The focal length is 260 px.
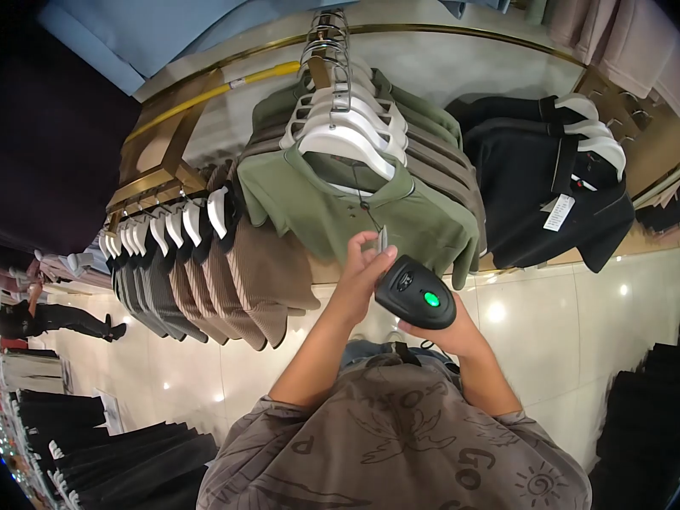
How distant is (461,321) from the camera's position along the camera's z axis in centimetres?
28.7

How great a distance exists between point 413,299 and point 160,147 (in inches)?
17.78

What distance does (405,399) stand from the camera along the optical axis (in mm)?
328

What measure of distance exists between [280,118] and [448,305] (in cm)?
44.2

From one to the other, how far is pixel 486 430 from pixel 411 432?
0.09m

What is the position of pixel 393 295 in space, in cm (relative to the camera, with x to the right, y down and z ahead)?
(5.6, 4.3, 27.0)

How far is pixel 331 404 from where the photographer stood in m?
0.30

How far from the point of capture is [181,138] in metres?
0.35

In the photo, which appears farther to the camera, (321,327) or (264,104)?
(264,104)

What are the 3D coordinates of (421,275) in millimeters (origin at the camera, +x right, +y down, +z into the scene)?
(88, 22, 270)

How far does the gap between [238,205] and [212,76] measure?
32.1 cm

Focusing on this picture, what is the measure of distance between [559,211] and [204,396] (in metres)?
2.18

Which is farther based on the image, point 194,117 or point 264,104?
point 264,104

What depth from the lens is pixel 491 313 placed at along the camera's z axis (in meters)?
1.36

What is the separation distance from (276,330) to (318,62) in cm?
65.7

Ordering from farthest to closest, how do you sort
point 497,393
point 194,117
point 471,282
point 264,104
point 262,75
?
point 471,282 → point 264,104 → point 194,117 → point 262,75 → point 497,393

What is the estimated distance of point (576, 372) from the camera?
1.11 meters

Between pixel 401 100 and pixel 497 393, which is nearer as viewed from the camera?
pixel 497 393

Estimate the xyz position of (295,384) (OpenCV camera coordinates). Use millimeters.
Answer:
(-66, 187, 343)

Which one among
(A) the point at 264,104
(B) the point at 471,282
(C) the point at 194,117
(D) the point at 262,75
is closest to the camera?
(D) the point at 262,75

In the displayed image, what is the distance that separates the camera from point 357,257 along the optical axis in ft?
1.21

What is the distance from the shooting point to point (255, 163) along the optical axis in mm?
418

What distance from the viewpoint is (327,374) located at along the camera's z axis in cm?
35.4
